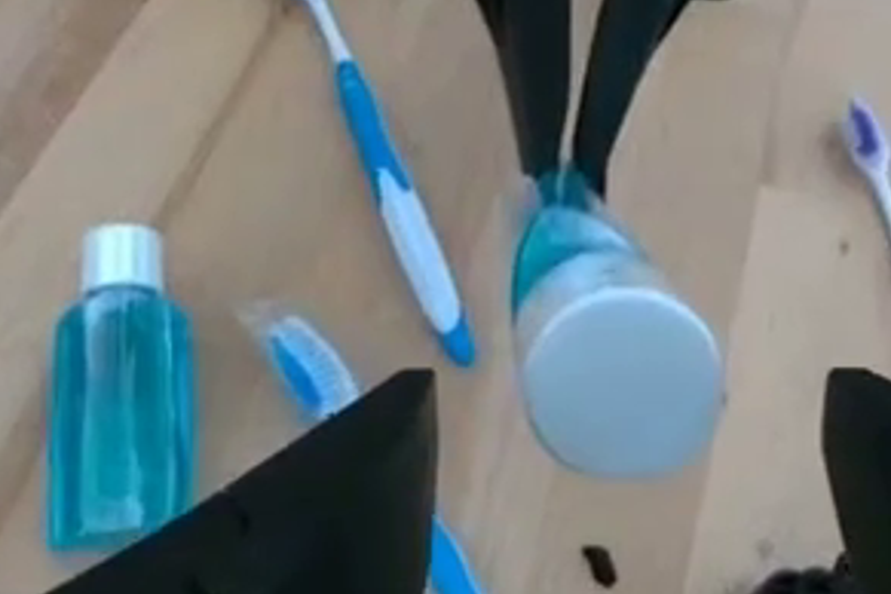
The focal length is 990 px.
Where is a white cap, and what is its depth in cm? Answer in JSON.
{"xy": [117, 246], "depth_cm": 28.8}
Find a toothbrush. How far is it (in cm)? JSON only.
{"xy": [402, 215], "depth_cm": 32.4}
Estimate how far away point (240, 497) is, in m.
0.072
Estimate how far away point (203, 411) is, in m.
0.287
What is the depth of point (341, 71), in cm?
35.2
